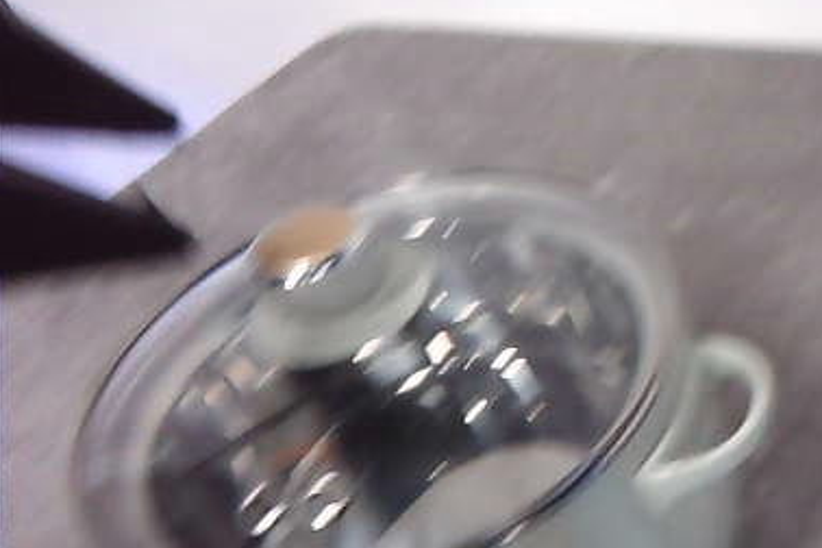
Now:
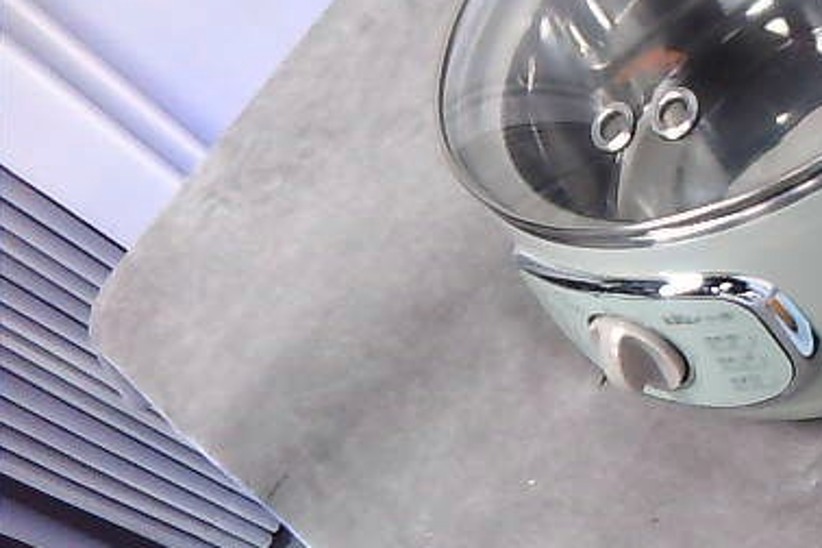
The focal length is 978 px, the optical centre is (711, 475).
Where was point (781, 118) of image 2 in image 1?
[441, 470]
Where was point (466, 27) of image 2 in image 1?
[117, 385]
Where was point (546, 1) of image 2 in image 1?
[208, 364]
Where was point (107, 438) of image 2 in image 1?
out of view
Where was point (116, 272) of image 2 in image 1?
out of view
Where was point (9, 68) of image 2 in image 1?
out of view
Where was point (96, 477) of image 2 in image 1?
out of view
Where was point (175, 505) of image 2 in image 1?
out of view
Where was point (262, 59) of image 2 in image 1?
out of view
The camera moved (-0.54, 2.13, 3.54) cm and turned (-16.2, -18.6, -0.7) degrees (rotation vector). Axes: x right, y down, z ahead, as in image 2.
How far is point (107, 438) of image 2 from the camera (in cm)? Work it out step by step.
Match in image 1: out of view, so can't triangulate
Depth ≈ 141.5 cm
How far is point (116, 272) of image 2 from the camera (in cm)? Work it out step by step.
Match in image 1: out of view, so can't triangulate
Depth ≈ 73.6 cm
